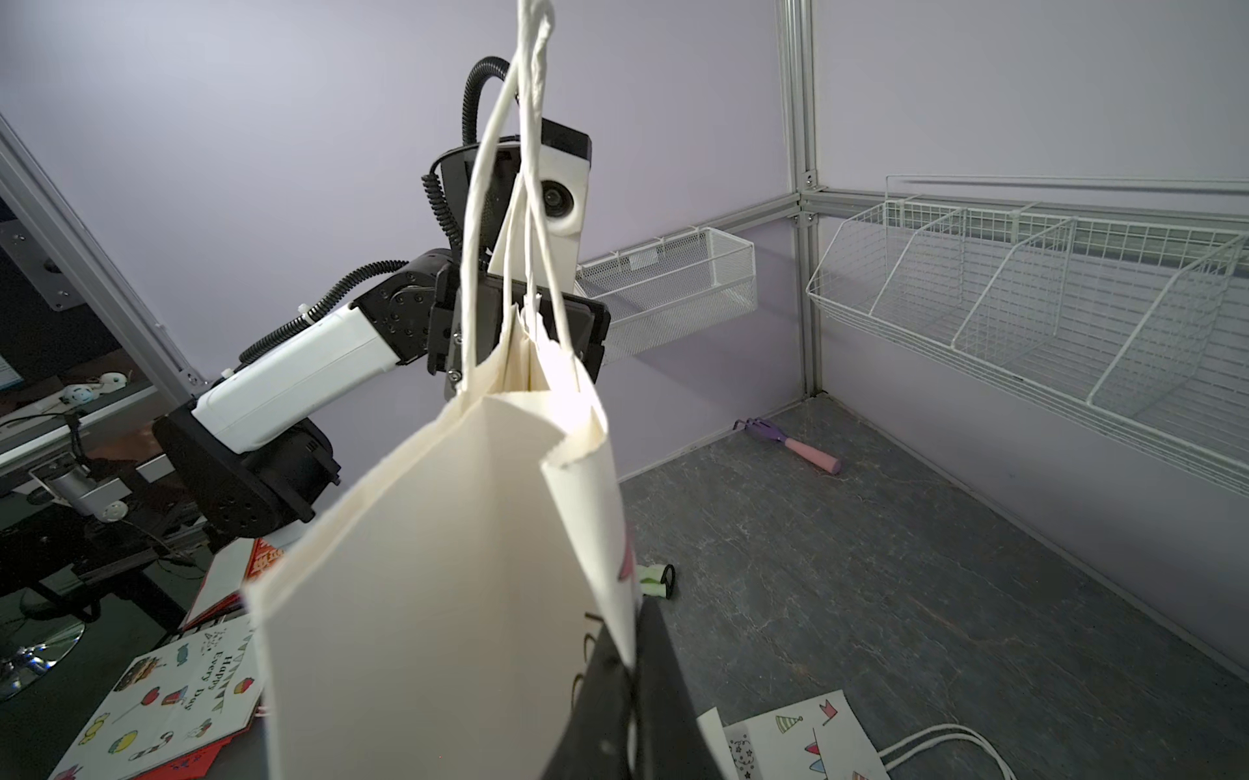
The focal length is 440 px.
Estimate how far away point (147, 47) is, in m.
0.504
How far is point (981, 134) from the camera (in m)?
0.508
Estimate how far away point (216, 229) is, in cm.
58.2
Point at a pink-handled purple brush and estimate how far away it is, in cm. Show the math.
Location: (756, 426)
Edges: (740, 420), (840, 465)
Apparent size = √((840 - 740)² + (465 - 420)²) = 110 px
Actual size ≈ 20.6 cm
Distance from the camera = focal length × actual size / apparent size = 440 × 20.6 / 110 = 82.4 cm
